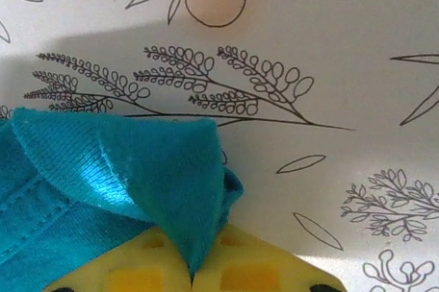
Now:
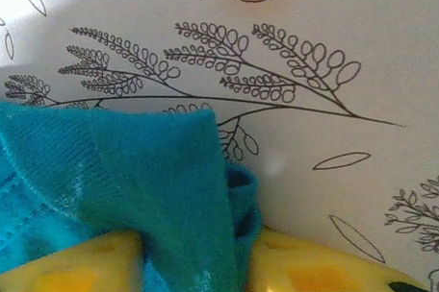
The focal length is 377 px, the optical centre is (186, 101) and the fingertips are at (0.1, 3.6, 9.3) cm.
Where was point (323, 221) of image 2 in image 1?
[288, 218]
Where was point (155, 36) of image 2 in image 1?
[124, 59]
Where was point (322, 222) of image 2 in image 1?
[287, 219]
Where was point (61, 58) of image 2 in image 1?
[26, 83]
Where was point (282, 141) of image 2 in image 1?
[248, 150]
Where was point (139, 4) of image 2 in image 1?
[107, 30]
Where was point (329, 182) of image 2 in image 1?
[292, 183]
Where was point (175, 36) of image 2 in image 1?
[144, 59]
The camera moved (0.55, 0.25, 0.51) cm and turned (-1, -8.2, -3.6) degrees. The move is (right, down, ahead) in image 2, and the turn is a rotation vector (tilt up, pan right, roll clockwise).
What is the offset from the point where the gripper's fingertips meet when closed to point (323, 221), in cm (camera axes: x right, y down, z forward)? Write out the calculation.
Same point in image 1: (288, 218)
Lens distortion: small
With the camera's turn undone = (288, 218) rotated by (1, 8.2, 3.6) degrees = (340, 225)
Parallax in x = 340 - 323 = 17 px
Pixels from centre = 340 - 186 = 154 px
Depth = (focal length * move right - pixels from centre * move ahead) / parallax = (377 * 0.55 - 154 * 0.51) / 17 = (207.35 - 78.54) / 17 = 128.81 / 17 = 7.6 cm
Right of the camera = (x - centre x) * depth / focal length = (323 - 186) * 7.6 / 377 = 2.8 cm
Down from the camera = (y - centre y) * depth / focal length = (221 - 101) * 7.6 / 377 = 2.4 cm
Offset = (right, down, depth) - fingertips = (2.8, 2.4, 7.6) - (0.1, 3.6, 9.3) = (2.7, -1.2, -1.7) cm
Between the fingers? maybe
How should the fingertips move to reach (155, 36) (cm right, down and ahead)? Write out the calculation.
Same point in image 1: (124, 59)
Lens distortion: small
With the camera's turn undone = (124, 59) rotated by (1, 8.2, 3.6) degrees = (181, 51)
Parallax in x = 181 - 155 = 26 px
Pixels from centre = 181 - 186 = -5 px
Depth = (focal length * move right - pixels from centre * move ahead) / parallax = (377 * 0.55 - (-5) * 0.51) / 26 = (207.35 - (-2.55)) / 26 = 209.9 / 26 = 8.1 cm
Right of the camera = (x - centre x) * depth / focal length = (155 - 186) * 8.1 / 377 = -0.7 cm
Down from the camera = (y - centre y) * depth / focal length = (36 - 101) * 8.1 / 377 = -1.4 cm
Offset = (right, down, depth) - fingertips = (-0.7, -1.4, 8.1) - (0.1, 3.6, 9.3) = (-0.8, -5.0, -1.2) cm
Between the fingers? no
